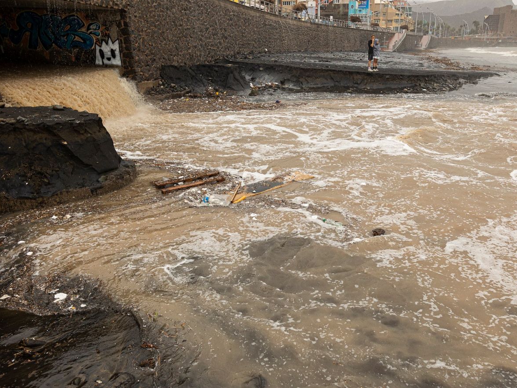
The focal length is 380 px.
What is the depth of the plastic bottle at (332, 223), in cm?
521.9
